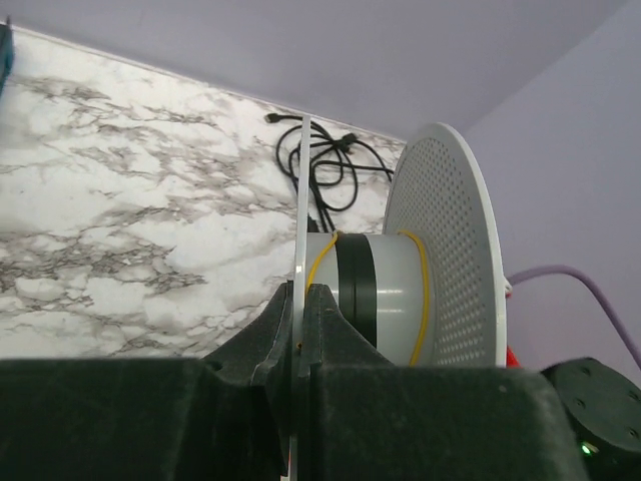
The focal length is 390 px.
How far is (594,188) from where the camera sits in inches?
26.22

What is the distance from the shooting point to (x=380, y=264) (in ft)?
0.602

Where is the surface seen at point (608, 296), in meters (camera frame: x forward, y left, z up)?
(0.639, -0.470, -0.084)

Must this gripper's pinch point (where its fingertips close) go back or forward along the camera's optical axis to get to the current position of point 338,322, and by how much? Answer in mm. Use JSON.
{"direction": "back", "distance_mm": 46}

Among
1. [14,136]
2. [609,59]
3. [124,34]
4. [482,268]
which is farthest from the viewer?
[609,59]

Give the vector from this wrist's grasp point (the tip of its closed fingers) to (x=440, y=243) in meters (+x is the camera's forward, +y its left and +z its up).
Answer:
(0.024, -0.058, 0.020)

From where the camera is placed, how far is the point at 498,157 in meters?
0.818

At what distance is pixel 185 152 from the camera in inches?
21.28

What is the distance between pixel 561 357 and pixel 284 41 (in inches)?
27.79

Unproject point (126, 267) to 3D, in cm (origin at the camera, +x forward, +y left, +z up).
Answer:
(43.3, 21.8, -2.4)

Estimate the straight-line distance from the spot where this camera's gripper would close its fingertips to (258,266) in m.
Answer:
0.385

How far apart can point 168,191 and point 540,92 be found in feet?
2.311

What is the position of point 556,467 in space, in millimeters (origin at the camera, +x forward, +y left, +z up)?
(30, -18, -17)

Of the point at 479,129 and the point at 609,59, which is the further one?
the point at 479,129

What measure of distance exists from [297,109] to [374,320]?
0.608m

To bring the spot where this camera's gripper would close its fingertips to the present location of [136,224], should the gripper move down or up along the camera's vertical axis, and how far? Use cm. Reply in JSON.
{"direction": "up", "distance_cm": 4.3}

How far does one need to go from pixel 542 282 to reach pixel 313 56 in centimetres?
57.1

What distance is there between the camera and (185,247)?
48.1 centimetres

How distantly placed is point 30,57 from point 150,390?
2.020 ft

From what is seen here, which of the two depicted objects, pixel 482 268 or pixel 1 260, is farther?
pixel 1 260

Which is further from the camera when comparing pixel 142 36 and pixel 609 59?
pixel 609 59

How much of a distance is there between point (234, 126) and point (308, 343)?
22.74 inches

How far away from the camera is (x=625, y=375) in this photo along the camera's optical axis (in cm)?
61.3

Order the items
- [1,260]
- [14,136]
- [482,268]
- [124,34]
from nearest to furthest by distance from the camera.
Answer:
[482,268]
[1,260]
[14,136]
[124,34]

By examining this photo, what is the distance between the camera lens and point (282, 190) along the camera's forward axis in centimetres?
60.6

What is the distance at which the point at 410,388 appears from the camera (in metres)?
0.033

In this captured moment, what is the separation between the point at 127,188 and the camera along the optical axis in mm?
473
